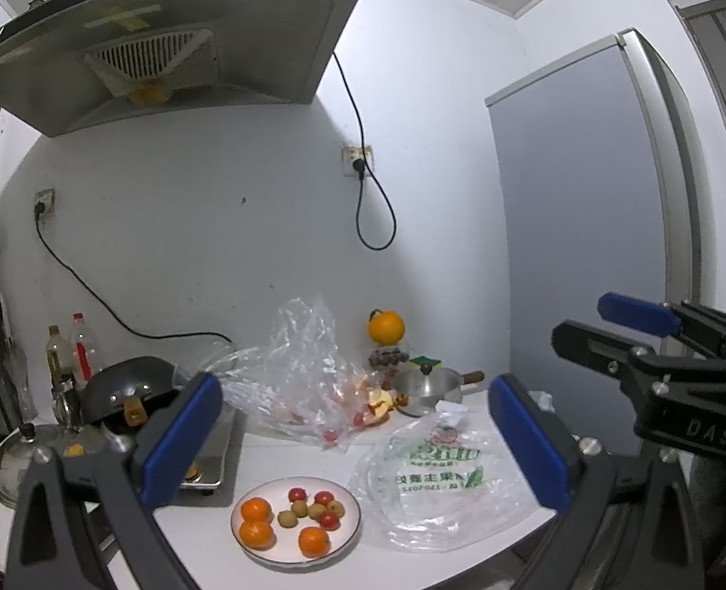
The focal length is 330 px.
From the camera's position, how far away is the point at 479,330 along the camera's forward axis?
42.57 inches

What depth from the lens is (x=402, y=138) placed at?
937 millimetres

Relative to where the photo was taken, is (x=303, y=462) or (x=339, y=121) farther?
(x=339, y=121)

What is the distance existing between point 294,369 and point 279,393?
54mm

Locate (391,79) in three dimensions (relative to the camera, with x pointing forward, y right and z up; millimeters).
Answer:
(913, 102, 723)

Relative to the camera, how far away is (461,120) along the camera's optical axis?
1.006 metres

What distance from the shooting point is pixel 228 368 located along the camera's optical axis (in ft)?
2.222

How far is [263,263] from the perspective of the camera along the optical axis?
84.0 cm

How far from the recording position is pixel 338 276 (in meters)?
0.908

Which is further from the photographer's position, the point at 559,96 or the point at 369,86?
the point at 369,86

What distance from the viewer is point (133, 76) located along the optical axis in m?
0.483

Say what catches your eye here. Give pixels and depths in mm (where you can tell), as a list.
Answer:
- tabletop (271, 452): 565 mm
- crumpled clear bag (302, 383)

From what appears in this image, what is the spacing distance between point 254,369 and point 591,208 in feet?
2.697

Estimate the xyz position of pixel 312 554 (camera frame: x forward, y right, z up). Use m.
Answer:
(0.294, -0.058, -0.314)

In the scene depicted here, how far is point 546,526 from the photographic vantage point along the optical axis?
0.305 meters

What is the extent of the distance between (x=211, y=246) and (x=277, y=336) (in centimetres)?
35.1

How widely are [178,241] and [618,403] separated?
1.151 meters

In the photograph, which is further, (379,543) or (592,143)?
(592,143)
